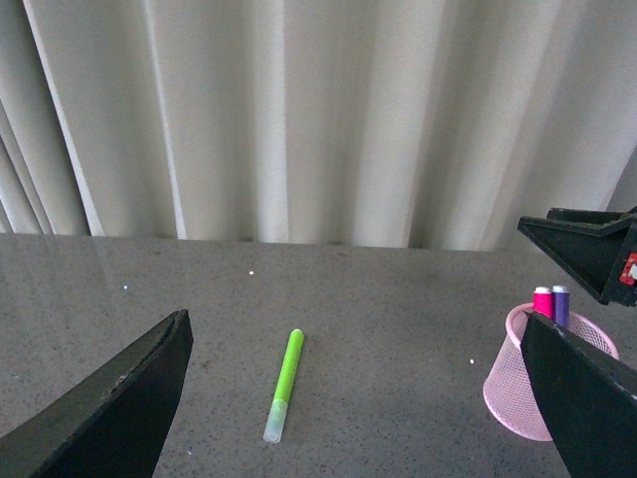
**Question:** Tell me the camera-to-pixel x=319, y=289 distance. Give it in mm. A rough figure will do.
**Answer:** The estimated depth of pixel x=319, y=289 from the camera is 558 mm.

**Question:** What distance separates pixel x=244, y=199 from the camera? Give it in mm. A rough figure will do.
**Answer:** Measured from the camera, pixel x=244, y=199 is 652 mm away.

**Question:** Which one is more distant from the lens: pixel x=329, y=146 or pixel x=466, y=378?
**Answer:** Depth comparison of pixel x=329, y=146 and pixel x=466, y=378: the farther is pixel x=329, y=146.

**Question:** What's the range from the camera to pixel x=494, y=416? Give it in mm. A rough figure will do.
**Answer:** Pixel x=494, y=416 appears at a camera distance of 398 mm.

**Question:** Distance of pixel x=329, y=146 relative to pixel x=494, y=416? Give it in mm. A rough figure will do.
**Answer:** The distance of pixel x=494, y=416 from pixel x=329, y=146 is about 390 mm.

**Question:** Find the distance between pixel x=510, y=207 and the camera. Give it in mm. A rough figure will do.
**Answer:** The z-distance from the camera to pixel x=510, y=207 is 652 mm.

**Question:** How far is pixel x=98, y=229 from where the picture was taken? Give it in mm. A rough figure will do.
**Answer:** Relative to the camera, pixel x=98, y=229 sits at a depth of 640 mm.

